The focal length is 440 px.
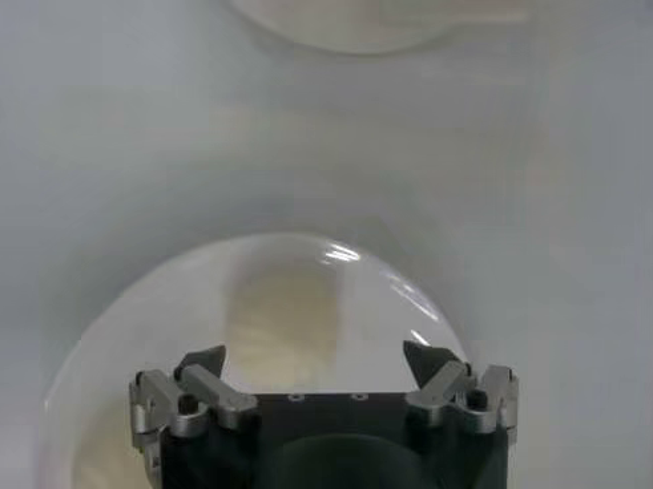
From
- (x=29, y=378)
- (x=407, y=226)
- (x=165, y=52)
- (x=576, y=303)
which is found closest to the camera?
(x=29, y=378)

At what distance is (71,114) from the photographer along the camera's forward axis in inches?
11.54

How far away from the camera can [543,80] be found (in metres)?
0.389

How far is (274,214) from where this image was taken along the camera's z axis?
328 millimetres

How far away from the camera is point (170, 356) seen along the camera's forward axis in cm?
29.9

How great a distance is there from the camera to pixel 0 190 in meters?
0.280

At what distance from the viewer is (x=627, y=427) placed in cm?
40.5

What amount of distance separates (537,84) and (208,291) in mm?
325

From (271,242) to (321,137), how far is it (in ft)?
0.305

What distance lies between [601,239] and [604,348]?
3.80 inches

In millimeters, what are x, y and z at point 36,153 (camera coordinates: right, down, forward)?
(-199, -62, 286)

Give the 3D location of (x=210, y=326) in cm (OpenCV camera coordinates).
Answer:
(-8.3, 5.8, 30.6)

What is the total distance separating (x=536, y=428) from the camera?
0.381 meters

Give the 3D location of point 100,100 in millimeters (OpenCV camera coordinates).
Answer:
(-159, -102, 298)

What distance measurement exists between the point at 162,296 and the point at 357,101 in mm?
207

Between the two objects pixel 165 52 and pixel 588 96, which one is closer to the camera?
pixel 165 52

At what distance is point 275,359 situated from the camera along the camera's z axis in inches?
12.59

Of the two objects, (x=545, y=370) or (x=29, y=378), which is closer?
(x=29, y=378)

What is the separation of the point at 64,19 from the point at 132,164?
110 mm

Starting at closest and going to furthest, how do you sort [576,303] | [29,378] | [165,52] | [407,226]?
[29,378] → [165,52] → [407,226] → [576,303]

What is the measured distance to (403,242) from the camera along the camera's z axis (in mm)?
354

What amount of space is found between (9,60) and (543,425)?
0.500 meters

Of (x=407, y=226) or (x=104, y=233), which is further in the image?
(x=407, y=226)
